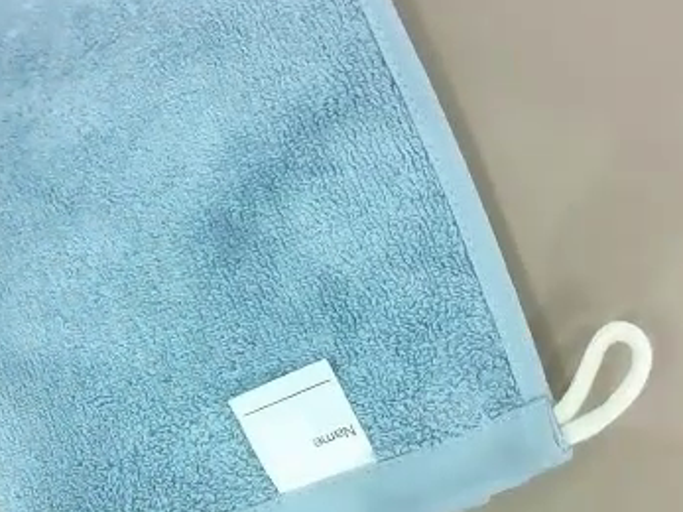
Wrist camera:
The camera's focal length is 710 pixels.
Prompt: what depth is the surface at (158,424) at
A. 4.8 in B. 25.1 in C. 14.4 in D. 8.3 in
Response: D. 8.3 in

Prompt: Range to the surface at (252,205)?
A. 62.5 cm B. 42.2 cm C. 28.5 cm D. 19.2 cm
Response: D. 19.2 cm

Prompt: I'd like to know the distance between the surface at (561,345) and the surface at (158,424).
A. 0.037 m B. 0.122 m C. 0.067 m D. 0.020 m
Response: B. 0.122 m

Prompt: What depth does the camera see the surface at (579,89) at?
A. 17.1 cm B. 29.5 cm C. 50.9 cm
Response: A. 17.1 cm

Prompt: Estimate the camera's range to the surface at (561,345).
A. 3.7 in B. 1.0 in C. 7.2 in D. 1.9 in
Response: C. 7.2 in

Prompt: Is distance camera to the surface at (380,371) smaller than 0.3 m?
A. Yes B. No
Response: A. Yes

